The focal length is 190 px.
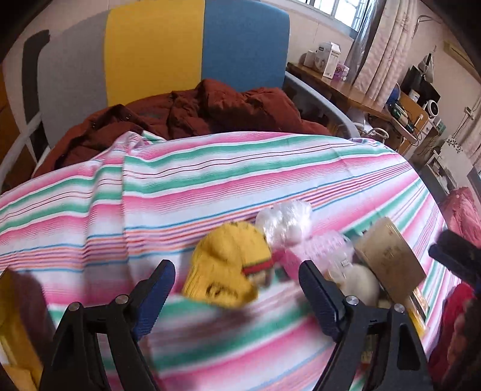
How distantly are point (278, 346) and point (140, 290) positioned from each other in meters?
0.133

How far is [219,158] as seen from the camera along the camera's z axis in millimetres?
246

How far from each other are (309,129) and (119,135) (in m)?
0.431

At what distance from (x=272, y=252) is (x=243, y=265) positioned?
65 millimetres

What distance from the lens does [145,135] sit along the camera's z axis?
0.280 metres

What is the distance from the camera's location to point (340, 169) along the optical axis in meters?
0.283

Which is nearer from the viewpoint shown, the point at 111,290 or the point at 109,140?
the point at 111,290

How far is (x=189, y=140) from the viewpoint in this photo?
0.263 metres

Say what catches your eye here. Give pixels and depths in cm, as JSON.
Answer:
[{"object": "yellow knit hat", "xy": [226, 265], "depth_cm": 12.8}]

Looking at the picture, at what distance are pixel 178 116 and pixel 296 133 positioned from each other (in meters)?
0.342

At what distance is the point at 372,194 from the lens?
271 mm

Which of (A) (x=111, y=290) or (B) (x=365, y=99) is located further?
(B) (x=365, y=99)

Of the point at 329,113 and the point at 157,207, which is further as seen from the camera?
the point at 329,113

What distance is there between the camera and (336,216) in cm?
22.7

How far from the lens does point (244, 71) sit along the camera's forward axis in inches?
23.44

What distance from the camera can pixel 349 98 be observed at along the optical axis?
22.81 inches

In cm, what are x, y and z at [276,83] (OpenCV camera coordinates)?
(17.6, -56.2, 66.8)

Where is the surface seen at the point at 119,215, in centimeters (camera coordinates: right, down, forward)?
(-12.6, 0.6, 17.2)
